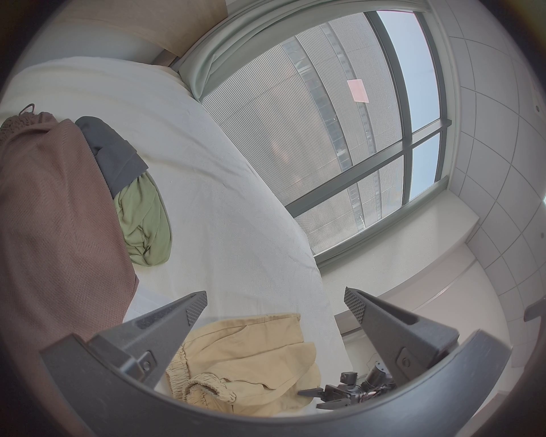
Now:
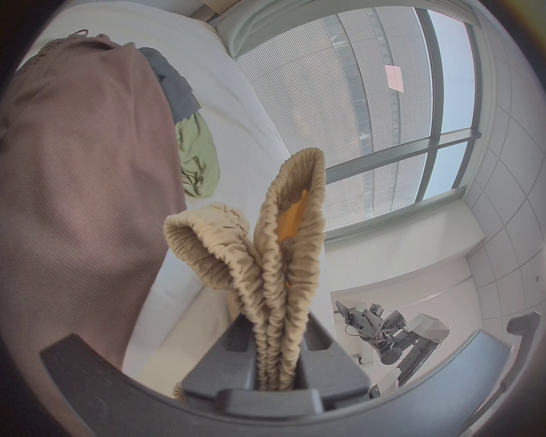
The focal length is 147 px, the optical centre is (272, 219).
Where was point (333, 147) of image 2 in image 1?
[314, 168]
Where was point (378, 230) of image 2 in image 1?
[374, 241]
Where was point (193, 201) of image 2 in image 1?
[144, 271]
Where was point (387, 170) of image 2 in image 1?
[369, 180]
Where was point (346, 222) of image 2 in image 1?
[340, 240]
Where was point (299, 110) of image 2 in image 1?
[271, 140]
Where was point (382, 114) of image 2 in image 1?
[353, 127]
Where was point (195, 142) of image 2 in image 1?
[137, 210]
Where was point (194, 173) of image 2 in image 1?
[141, 243]
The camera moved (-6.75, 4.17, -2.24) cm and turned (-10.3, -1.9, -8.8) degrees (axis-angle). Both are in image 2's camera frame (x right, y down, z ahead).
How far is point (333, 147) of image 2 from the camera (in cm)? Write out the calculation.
Same point in image 1: (314, 168)
Lens distortion: too large to triangulate
Depth by eye ~ 126.0 cm
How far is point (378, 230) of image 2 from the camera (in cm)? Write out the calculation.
Same point in image 1: (374, 241)
Lens distortion: too large to triangulate
Depth by eye ~ 187.2 cm
